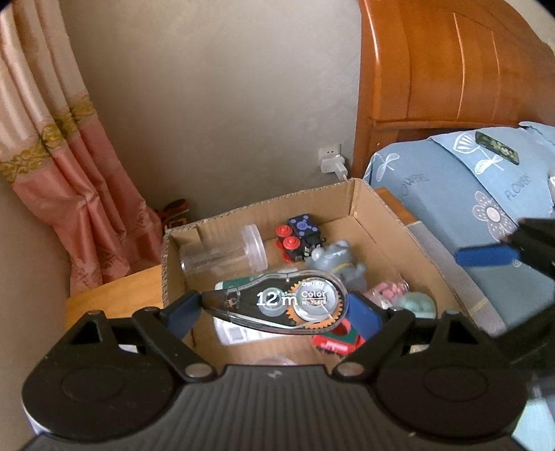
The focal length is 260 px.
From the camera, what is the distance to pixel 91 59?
437 millimetres

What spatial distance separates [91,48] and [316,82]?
66.8cm

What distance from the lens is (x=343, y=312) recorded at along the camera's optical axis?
14.0cm

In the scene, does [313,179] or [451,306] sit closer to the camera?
[451,306]

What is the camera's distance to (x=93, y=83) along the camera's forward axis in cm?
48.9

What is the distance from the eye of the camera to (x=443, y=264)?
0.295 meters

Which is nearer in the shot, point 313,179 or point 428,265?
point 428,265

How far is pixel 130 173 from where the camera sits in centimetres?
73.1

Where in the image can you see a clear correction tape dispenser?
(278, 305)

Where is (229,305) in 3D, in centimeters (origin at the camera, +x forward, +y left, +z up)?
(14.3, 2.6, -4.1)

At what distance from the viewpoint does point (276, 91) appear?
2.232 feet

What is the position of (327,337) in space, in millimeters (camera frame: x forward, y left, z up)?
(192, -42, -83)

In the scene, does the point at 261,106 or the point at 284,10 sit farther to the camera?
the point at 261,106

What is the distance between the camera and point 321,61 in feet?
2.083

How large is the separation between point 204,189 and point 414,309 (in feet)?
2.577

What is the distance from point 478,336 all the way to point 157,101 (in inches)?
30.83

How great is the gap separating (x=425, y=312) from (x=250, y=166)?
74.3 centimetres

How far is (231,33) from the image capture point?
1.724ft

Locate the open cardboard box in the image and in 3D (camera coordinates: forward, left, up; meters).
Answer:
(375, 205), at (0.293, -0.120, 0.034)
